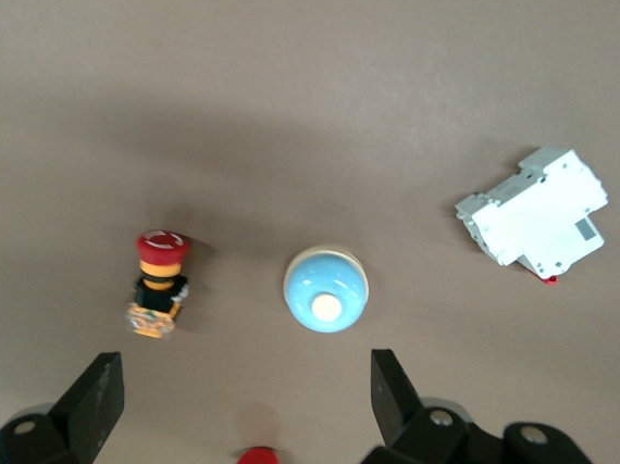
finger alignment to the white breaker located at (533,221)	Right by 18.1 centimetres, up by 3.6 centimetres.
